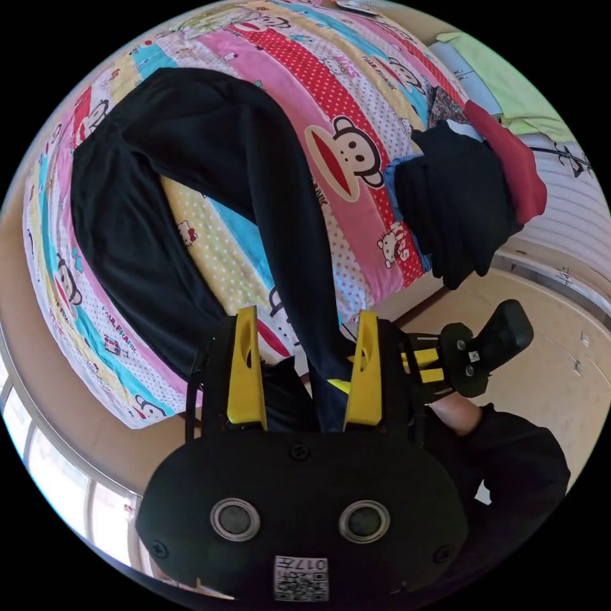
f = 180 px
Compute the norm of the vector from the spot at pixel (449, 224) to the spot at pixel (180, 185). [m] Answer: I'd say 0.471 m.
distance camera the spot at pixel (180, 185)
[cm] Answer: Somewhere near 20.4 cm.
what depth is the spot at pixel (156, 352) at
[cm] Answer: I'd say 29.9 cm.
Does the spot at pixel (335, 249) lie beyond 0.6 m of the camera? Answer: no
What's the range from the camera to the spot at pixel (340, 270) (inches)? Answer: It's 12.6 in away.
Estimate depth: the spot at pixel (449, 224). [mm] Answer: Somewhere near 242 mm.
